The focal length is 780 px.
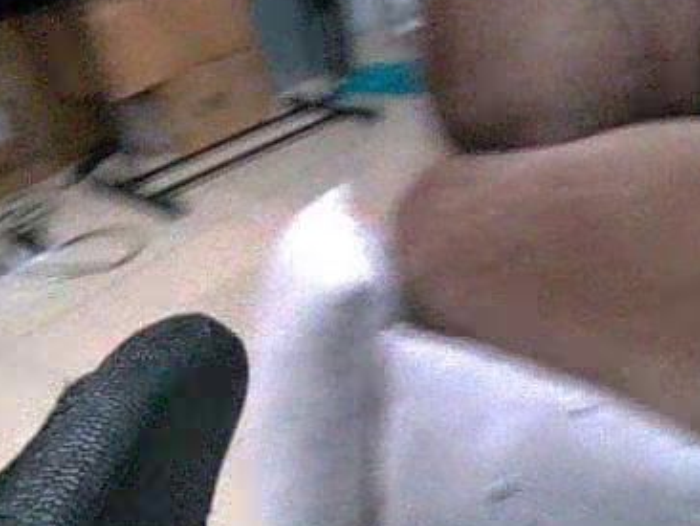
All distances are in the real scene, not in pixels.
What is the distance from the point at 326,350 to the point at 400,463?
0.603 feet

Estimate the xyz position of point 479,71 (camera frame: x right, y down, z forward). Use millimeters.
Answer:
(140, -206, 844)

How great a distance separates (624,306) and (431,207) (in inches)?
10.73

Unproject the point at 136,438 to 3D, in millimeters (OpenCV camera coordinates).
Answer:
(-19, 16, 70)

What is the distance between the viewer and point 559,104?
0.870m

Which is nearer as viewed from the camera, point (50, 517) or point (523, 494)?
point (50, 517)

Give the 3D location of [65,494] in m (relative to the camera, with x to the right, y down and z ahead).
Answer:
(-0.023, 0.019, 0.064)

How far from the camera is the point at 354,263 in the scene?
2.344ft

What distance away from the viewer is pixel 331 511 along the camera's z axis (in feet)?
2.503

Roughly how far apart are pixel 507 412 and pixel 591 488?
7.8cm

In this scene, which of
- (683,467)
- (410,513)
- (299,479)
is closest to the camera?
(683,467)

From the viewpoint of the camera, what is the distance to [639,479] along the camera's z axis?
42.6cm

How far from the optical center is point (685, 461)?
421mm

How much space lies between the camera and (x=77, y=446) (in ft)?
0.223

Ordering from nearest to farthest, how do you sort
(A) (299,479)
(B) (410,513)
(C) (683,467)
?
(C) (683,467), (B) (410,513), (A) (299,479)

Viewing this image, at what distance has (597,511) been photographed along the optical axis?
43.1 centimetres

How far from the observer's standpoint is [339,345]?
69.5cm

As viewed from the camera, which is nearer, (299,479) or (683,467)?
(683,467)

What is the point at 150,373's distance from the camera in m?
0.081

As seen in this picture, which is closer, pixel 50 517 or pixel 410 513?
pixel 50 517

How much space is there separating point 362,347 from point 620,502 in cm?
31.1

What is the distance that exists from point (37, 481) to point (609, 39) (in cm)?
90.5

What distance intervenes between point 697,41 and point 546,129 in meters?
0.199
